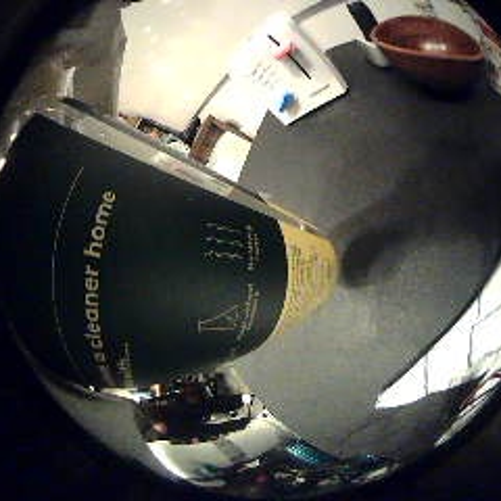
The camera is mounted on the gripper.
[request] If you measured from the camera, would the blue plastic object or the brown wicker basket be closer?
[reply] The blue plastic object.
